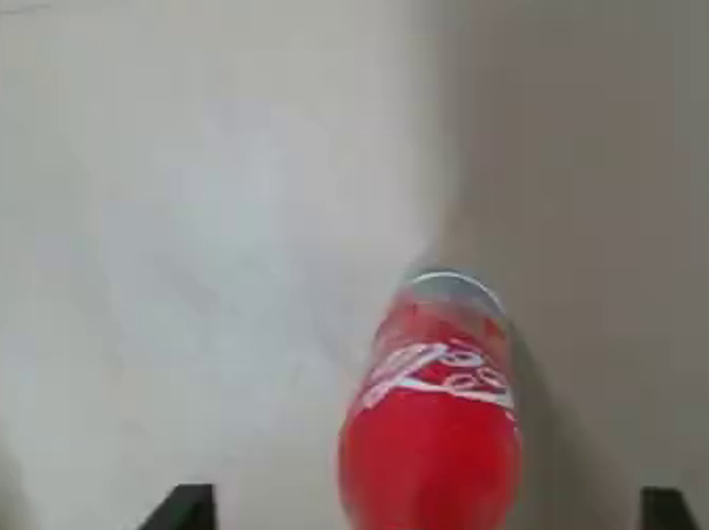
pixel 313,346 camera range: 34.4 cm
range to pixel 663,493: 13.3 cm
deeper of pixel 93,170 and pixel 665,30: Pixel 93,170
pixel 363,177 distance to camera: 32.2 cm
